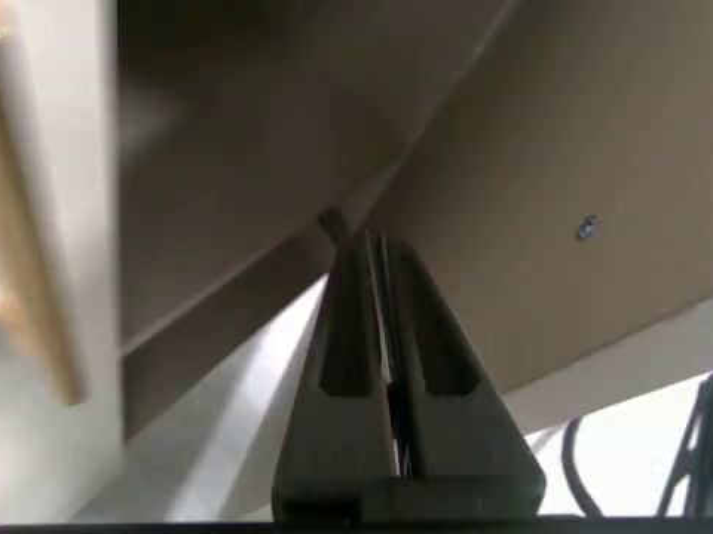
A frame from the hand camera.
A string stretched from the spot at pixel (137, 276) to the spot at pixel (193, 132) would measure 16 centimetres.
The camera sees the spot at pixel (268, 395) at a depth of 74 centimetres.
From where the picture was taken, the spot at pixel (288, 285) is about 70 centimetres away.
The spot at pixel (404, 140) appears at a camera distance of 54 centimetres.
